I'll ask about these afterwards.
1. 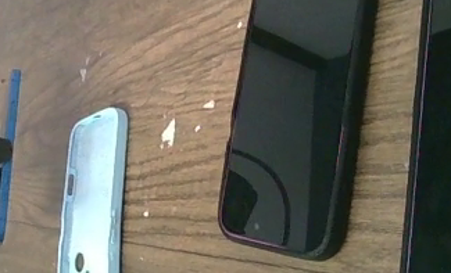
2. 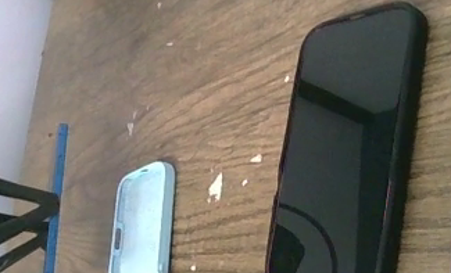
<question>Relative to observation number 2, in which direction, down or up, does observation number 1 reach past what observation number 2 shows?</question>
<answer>Down.</answer>
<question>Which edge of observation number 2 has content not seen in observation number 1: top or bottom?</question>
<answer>Top.</answer>
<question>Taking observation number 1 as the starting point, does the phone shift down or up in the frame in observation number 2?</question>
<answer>Down.</answer>
